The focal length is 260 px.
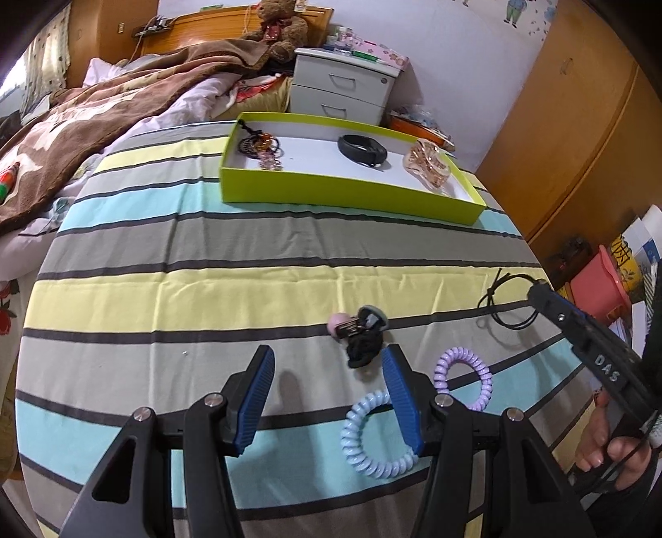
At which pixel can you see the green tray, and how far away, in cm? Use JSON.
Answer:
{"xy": [352, 195], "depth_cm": 20.5}

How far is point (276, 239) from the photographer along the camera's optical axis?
0.596 ft

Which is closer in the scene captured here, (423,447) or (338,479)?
(423,447)

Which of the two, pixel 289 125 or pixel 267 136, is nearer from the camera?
pixel 267 136

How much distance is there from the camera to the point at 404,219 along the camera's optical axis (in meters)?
0.23

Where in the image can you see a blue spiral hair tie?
(372, 438)

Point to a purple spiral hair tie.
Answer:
(464, 381)

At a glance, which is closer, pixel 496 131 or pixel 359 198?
pixel 359 198

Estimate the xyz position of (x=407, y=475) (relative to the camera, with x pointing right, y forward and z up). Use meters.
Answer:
(0.045, 0.109, -0.108)

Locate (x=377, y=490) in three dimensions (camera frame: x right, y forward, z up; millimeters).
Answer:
(27, 102, -111)

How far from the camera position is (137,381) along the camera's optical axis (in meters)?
0.10

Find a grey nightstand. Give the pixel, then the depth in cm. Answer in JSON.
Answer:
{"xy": [344, 86], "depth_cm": 73.2}

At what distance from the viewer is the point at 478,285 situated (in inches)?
8.07

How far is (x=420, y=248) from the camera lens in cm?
21.3

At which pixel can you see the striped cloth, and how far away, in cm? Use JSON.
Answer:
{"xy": [206, 289], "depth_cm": 14.7}

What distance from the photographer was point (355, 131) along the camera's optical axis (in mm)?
288

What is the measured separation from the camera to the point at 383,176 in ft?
0.86

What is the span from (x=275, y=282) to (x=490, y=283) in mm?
199

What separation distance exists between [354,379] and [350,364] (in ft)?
0.04

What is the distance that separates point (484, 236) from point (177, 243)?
0.31 m

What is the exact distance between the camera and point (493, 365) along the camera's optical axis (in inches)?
6.38

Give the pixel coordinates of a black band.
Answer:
(362, 150)

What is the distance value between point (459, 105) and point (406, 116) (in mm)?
322
